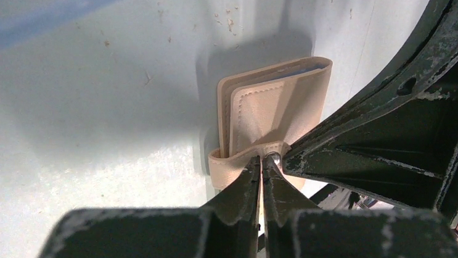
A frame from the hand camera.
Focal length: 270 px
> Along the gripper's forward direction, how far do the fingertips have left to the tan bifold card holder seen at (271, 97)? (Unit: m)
Around 0.022 m to go.
